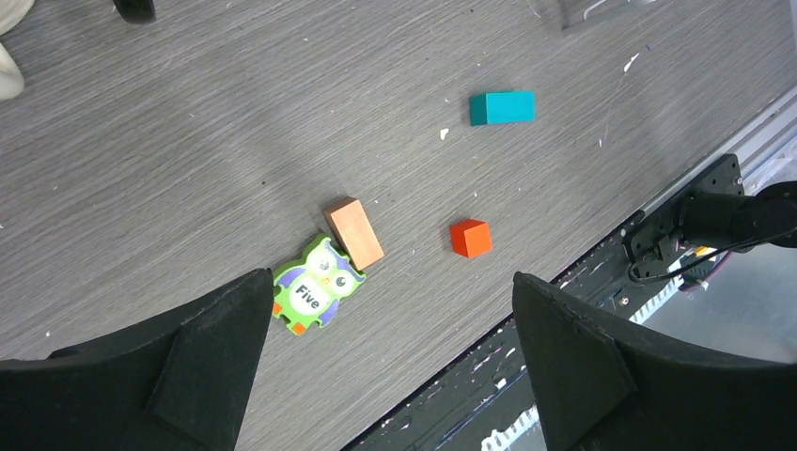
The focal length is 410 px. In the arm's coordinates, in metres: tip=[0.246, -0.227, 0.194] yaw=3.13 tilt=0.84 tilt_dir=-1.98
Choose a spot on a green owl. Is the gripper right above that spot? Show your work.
Green owl: pixel (317, 279)
Where the gripper would land: (303, 226)
Gap right in the picture: about 0.006 m
Gap up in the picture: about -0.039 m
Picture right, in the arm's axes = (cos(yaw), sin(yaw)) = (cos(3.13), sin(3.13)) = (-1.000, 0.012)
Picture up, in the arm's axes = (-sin(yaw), cos(yaw)) = (-0.012, -1.000)
Move = gap right * picture right + gap up * picture up = 0.006 * (-1.000, 0.012) + (-0.039) * (-0.012, -1.000) = (-0.006, 0.039) m
Goal = tip + move = (0.246, -0.227) + (-0.006, 0.039) = (0.240, -0.188) m
Distance to move = sqrt((-0.006)^2 + 0.039^2) = 0.039 m
Lined up (within 0.02 m)? 0.039 >= 0.02, so no
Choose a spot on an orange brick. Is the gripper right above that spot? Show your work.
Orange brick: pixel (472, 241)
Where the gripper would land: (303, 226)
Gap right in the picture: about 0.138 m
Gap up in the picture: about -0.017 m
Picture right, in the arm's axes = (cos(yaw), sin(yaw)) = (cos(3.13), sin(3.13)) = (-1.000, 0.012)
Picture up, in the arm's axes = (-sin(yaw), cos(yaw)) = (-0.012, -1.000)
Move = gap right * picture right + gap up * picture up = 0.138 * (-1.000, 0.012) + (-0.017) * (-0.012, -1.000) = (-0.138, 0.019) m
Goal = tip + move = (0.246, -0.227) + (-0.138, 0.019) = (0.108, -0.208) m
Distance to move = sqrt((-0.138)^2 + 0.019^2) = 0.139 m
Lined up (within 0.02 m)? 0.139 >= 0.02, so no
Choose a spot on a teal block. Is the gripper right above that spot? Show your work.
Teal block: pixel (496, 107)
Where the gripper would land: (303, 226)
Gap right in the picture: about 0.155 m
Gap up in the picture: about 0.095 m
Picture right, in the arm's axes = (cos(yaw), sin(yaw)) = (cos(3.13), sin(3.13)) = (-1.000, 0.012)
Picture up, in the arm's axes = (-sin(yaw), cos(yaw)) = (-0.012, -1.000)
Move = gap right * picture right + gap up * picture up = 0.155 * (-1.000, 0.012) + 0.095 * (-0.012, -1.000) = (-0.156, -0.093) m
Goal = tip + move = (0.246, -0.227) + (-0.156, -0.093) = (0.090, -0.320) m
Distance to move = sqrt((-0.156)^2 + (-0.093)^2) = 0.182 m
Lined up (within 0.02 m)? 0.182 >= 0.02, so no
